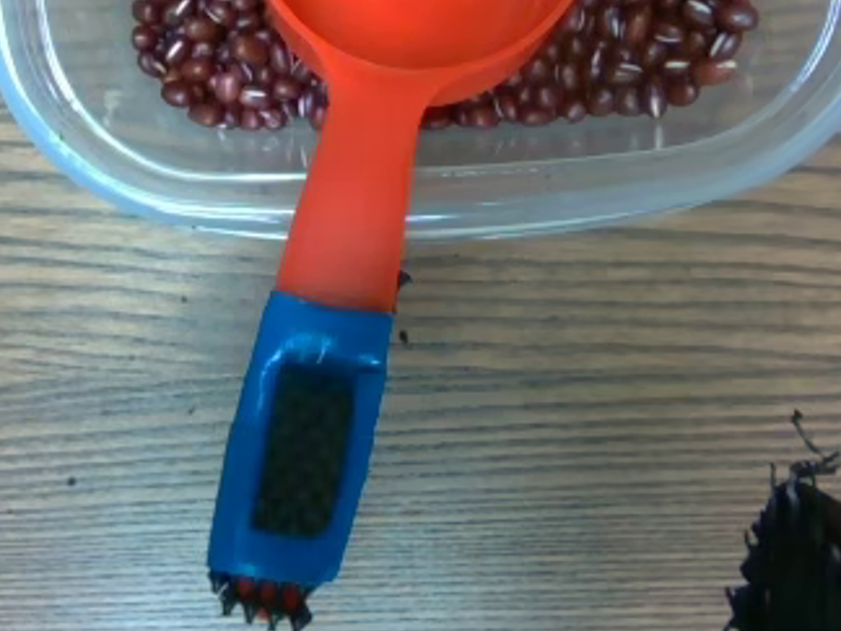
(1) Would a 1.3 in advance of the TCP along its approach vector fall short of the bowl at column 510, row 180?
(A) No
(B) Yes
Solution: (B) Yes
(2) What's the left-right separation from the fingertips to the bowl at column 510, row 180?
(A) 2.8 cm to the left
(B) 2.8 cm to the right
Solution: (B) 2.8 cm to the right
